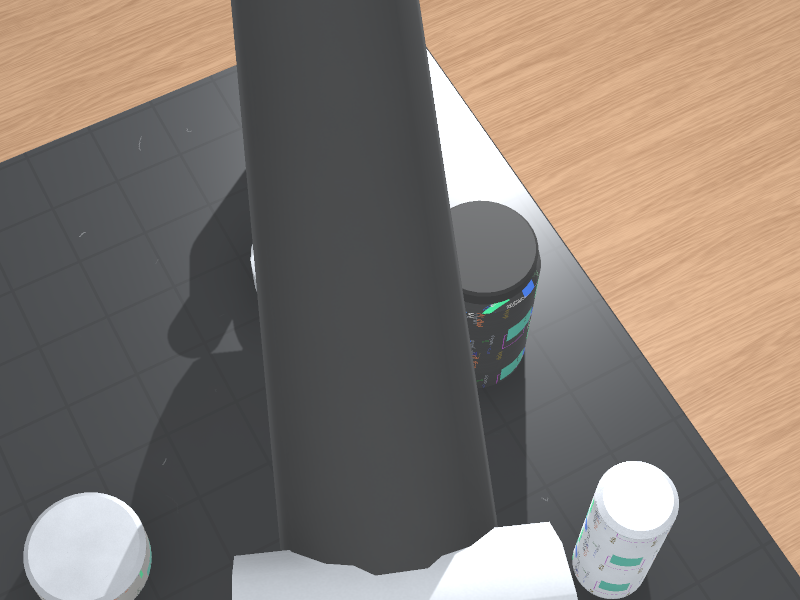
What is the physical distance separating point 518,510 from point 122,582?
288 mm

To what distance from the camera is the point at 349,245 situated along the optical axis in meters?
0.409

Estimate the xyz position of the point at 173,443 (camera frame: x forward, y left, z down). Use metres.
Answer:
(1.050, 0.170, 0.107)

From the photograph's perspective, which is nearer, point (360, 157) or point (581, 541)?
point (360, 157)

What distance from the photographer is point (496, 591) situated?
36.7cm

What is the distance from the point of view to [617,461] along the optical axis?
3.435 ft

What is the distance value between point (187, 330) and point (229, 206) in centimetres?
11.8

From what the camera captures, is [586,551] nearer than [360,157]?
No

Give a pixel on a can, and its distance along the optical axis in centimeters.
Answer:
(87, 550), 97.2 centimeters

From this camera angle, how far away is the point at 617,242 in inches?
86.01

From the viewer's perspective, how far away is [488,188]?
45.82 inches

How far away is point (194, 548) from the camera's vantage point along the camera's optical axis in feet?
3.314

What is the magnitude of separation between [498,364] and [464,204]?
0.132 meters

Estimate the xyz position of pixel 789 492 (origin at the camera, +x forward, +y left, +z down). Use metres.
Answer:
(1.987, -0.552, 0.273)

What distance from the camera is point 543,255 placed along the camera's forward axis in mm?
1133

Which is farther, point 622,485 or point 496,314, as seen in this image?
point 496,314

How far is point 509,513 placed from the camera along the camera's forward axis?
102.6cm

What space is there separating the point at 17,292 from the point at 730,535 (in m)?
0.579
